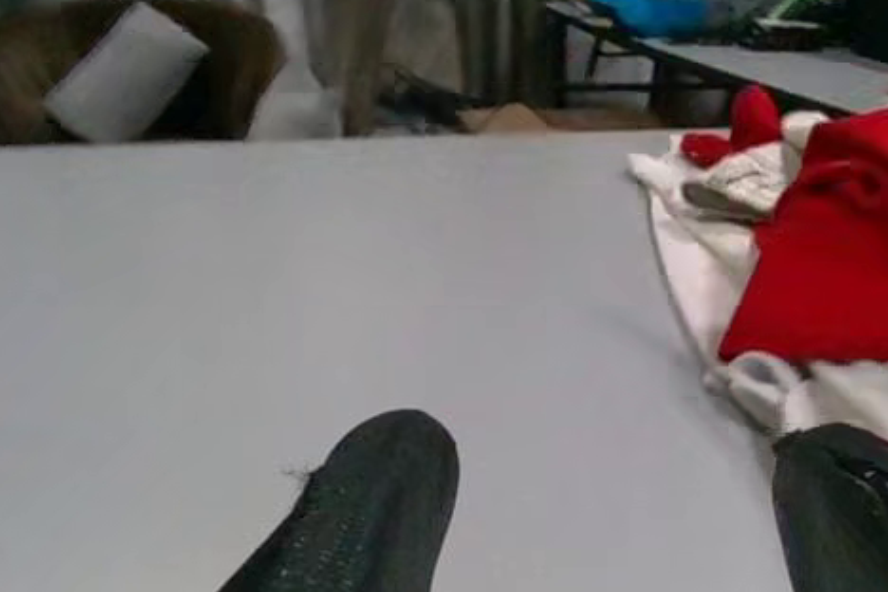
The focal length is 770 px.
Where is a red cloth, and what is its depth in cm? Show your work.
Pixel: (756, 112)
Edges: (681, 145), (776, 108)
Apparent size = √((776 - 681)² + (145 - 108)²) = 102 px
Real size ≈ 7.4 cm
Depth = focal length × real size / apparent size = 770 × 7.4 / 102 = 55.9 cm
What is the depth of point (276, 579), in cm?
6.3
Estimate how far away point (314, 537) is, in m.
0.068
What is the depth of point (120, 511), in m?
0.243
